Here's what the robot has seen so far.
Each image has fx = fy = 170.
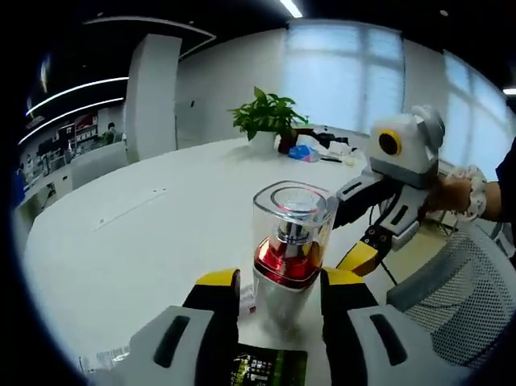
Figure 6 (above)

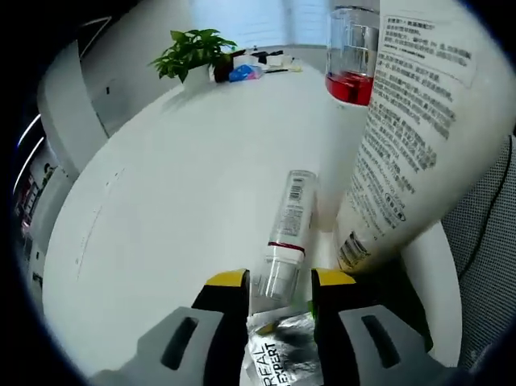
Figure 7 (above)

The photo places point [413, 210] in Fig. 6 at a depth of 4.5 inches.
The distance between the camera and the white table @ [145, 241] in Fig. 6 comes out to 9.7 inches.
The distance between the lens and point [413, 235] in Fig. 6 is 4.4 inches.
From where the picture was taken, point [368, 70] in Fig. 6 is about 53.1 inches away.
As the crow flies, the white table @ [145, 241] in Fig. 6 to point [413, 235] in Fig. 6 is 15.5 inches.
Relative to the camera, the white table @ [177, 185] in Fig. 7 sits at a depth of 8.5 inches.
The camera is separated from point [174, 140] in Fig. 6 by 95.7 inches.
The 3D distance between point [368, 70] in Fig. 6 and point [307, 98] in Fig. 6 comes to 35.3 inches.
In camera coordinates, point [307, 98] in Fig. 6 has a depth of 71.3 inches.
